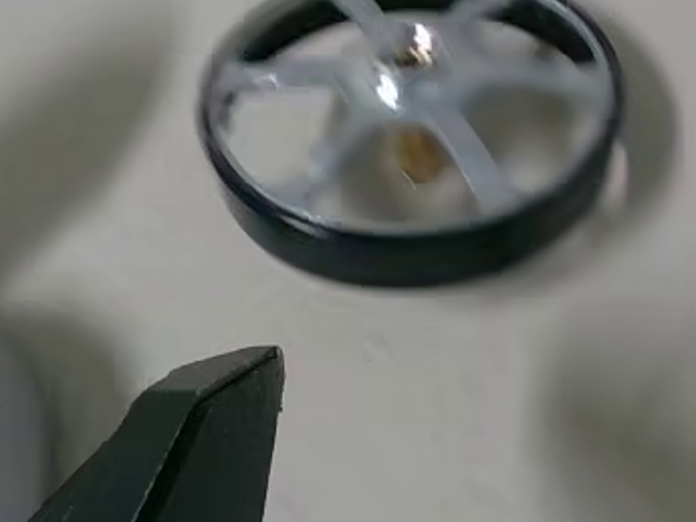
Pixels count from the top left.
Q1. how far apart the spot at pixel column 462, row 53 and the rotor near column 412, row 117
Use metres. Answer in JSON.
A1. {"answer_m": 0.020}

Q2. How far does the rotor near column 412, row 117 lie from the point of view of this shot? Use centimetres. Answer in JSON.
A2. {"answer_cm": 16.5}

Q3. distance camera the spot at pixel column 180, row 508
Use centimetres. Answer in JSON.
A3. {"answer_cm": 6.9}

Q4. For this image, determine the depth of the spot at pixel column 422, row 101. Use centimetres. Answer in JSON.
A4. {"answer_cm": 16.5}

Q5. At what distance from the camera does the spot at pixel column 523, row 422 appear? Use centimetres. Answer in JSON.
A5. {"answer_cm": 15.2}

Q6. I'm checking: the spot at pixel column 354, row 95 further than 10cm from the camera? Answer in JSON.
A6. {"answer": true}

